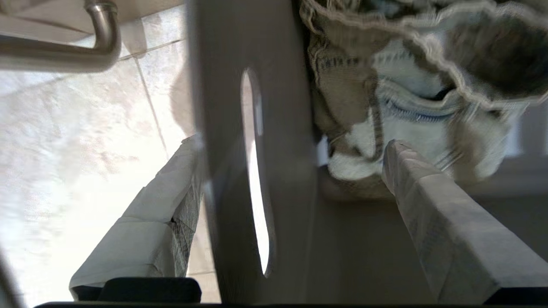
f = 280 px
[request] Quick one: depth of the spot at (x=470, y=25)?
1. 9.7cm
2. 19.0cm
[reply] 2
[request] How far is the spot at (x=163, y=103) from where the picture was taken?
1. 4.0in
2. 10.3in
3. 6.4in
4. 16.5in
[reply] 4
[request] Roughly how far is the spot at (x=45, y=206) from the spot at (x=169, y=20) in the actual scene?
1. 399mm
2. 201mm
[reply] 1
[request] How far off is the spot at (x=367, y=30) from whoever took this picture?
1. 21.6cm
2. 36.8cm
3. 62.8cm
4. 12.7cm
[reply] 1
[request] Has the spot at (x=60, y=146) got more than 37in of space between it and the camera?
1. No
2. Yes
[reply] 1
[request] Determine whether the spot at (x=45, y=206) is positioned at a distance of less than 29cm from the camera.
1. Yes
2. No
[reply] 2
